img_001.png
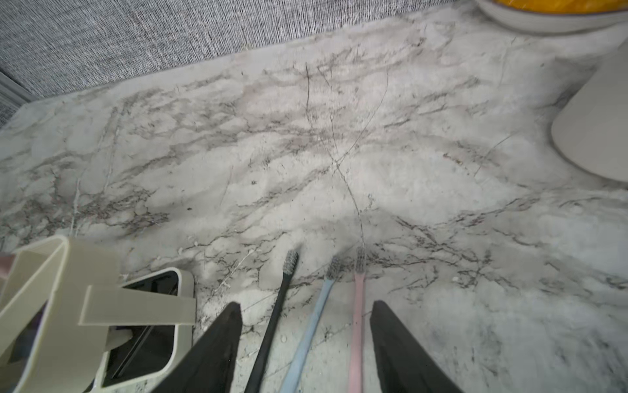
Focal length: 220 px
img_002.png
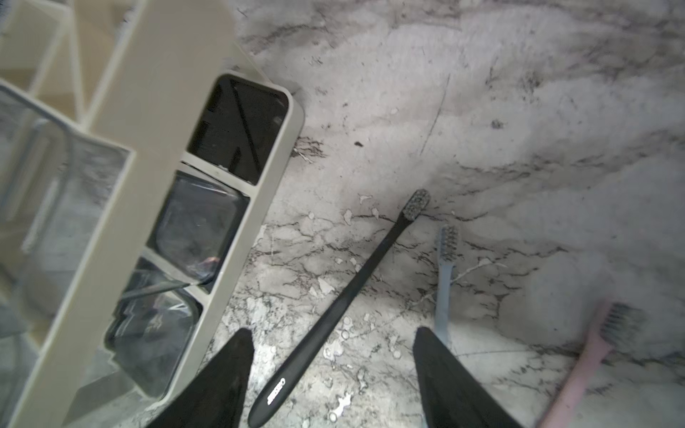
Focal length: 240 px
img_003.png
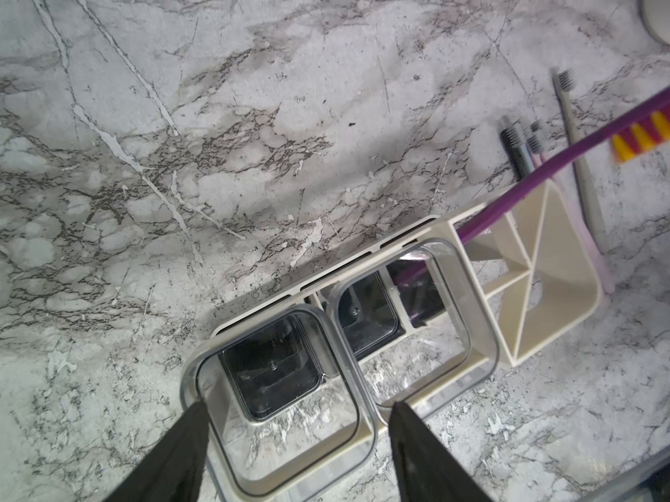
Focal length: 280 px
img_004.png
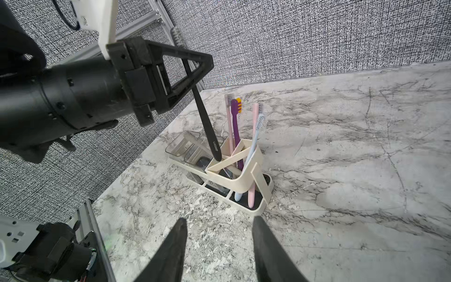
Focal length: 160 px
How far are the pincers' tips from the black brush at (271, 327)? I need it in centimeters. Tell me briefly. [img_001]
It's 11.3 cm.
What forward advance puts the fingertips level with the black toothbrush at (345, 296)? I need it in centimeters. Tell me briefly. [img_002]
The black toothbrush at (345, 296) is 5.6 cm ahead.
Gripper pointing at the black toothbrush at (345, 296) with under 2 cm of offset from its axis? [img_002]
Nope
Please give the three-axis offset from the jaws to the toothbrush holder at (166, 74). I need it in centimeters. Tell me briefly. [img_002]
About 6.8 cm to the left, 9.0 cm up and 4.5 cm forward.
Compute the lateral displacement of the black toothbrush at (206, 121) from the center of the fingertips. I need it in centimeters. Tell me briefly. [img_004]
2.1 cm to the left.
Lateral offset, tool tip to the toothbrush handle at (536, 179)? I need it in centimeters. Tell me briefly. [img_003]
Approximately 12.9 cm to the right.
